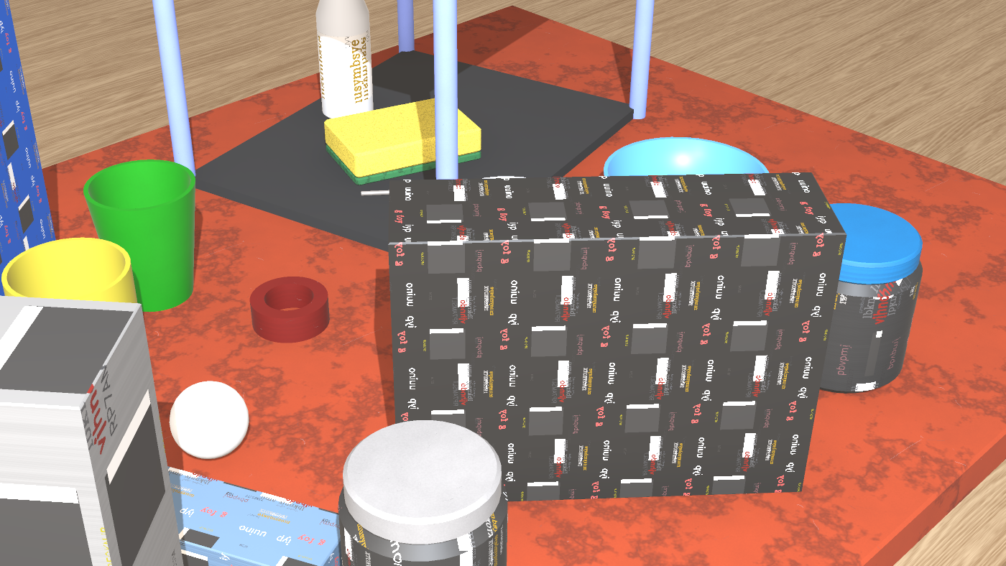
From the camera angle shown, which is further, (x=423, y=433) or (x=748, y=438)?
(x=748, y=438)

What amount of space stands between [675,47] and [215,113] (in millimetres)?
2471

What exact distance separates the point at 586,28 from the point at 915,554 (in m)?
2.04

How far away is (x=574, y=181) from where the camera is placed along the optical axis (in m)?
0.68

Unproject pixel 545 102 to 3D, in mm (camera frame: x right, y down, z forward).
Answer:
(37, -157, 1141)

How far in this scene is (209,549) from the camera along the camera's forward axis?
2.082ft

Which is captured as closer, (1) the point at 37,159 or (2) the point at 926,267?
(1) the point at 37,159

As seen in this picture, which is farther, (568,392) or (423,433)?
(568,392)

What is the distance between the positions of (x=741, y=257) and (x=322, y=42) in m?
0.54

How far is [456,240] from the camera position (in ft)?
2.07

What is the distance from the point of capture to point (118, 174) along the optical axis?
0.87 m

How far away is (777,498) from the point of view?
72.5cm

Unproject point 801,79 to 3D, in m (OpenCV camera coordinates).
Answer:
(0.748, -0.510, 3.292)

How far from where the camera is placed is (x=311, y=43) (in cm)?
345.3

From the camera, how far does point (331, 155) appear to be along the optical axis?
1.05 m

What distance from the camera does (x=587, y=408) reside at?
688 millimetres

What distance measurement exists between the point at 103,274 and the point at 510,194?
0.956ft
